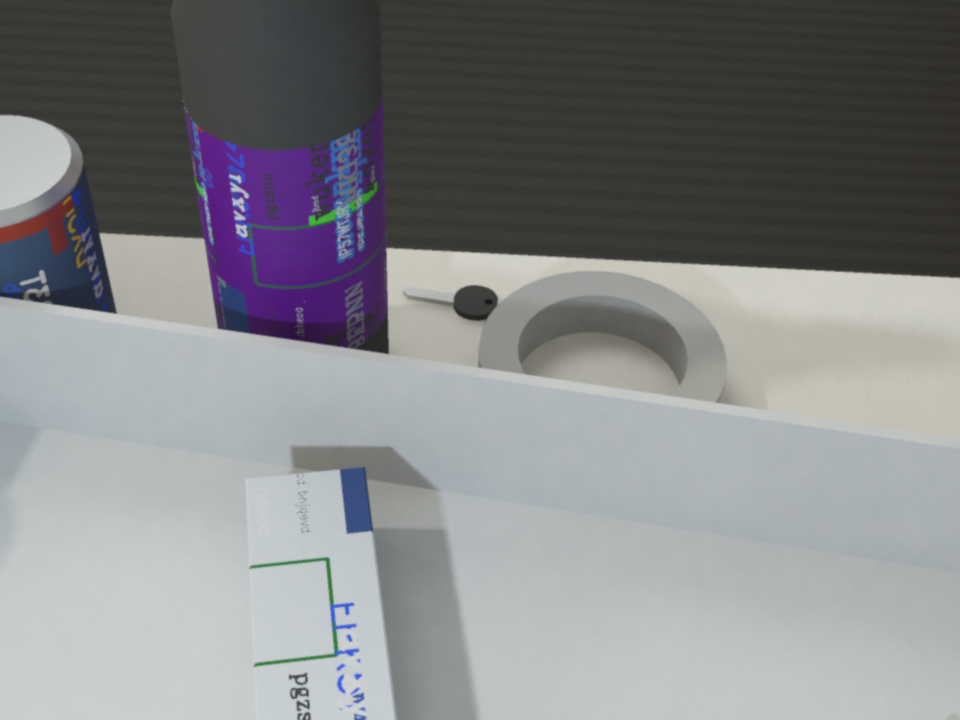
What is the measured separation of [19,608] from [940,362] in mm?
424

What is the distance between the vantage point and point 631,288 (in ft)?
2.09

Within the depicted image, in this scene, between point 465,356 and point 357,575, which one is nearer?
point 357,575

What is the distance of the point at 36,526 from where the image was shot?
554mm

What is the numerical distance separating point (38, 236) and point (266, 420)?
117mm

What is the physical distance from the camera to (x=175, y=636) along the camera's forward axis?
51.9 cm

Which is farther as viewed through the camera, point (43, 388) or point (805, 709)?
point (43, 388)

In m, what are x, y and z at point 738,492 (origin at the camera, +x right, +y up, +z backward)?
(0.103, -0.053, -0.541)

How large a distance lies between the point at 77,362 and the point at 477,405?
0.548 ft

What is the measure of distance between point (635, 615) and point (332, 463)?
142 millimetres

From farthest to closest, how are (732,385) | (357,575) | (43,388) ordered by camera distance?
(732,385)
(43,388)
(357,575)

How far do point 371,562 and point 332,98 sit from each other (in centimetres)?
16.9

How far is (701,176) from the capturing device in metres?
2.15

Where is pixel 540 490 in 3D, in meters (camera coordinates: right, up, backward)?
(0.025, -0.054, -0.561)

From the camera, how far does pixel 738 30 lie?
96.99 inches

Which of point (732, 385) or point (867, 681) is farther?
point (732, 385)

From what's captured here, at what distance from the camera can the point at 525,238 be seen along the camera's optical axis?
2.03 meters

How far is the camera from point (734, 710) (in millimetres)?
503

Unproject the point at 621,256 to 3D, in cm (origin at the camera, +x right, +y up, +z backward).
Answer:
(20.9, 15.3, -200.8)

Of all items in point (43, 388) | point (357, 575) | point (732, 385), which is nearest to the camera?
point (357, 575)

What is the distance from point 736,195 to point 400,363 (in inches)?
65.83

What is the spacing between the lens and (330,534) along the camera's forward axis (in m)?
0.51

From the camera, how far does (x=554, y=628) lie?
20.72 inches
